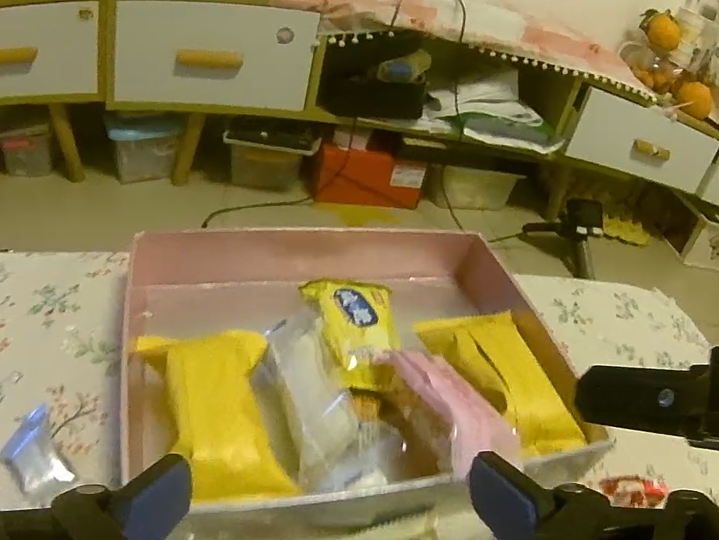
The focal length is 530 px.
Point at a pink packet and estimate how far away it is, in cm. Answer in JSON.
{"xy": [451, 418], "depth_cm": 23.6}
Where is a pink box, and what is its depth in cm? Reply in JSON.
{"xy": [191, 283], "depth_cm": 35.5}
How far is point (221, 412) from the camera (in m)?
0.236
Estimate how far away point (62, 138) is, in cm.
91.6
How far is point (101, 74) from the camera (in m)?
0.815
